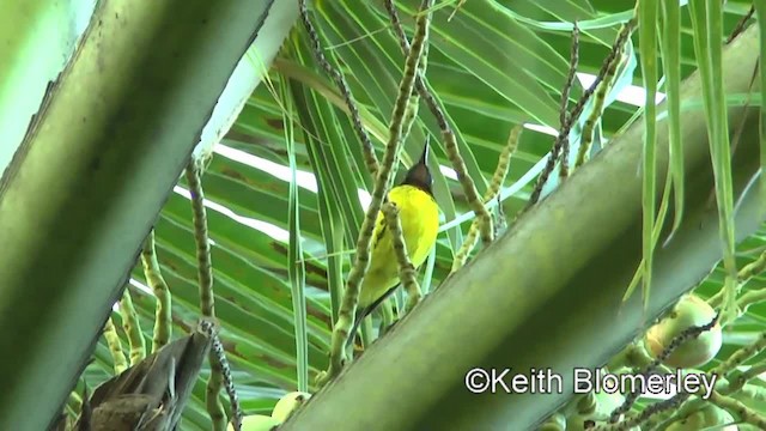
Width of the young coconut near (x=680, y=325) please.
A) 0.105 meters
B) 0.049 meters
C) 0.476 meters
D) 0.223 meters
B) 0.049 meters
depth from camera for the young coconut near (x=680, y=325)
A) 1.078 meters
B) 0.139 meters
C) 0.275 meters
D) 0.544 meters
A) 1.078 meters
